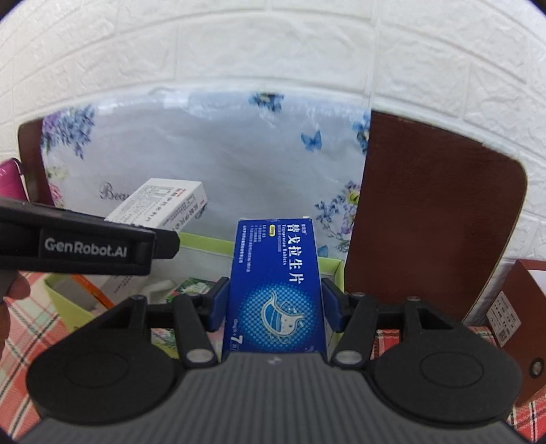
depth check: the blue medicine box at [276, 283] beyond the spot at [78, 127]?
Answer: No.
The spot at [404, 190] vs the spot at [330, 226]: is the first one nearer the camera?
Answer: Yes.
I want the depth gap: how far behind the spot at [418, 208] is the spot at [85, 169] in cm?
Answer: 5.6 cm.
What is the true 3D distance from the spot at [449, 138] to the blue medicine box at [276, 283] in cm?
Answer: 20.3 cm.
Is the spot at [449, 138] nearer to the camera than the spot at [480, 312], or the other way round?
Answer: The spot at [449, 138].
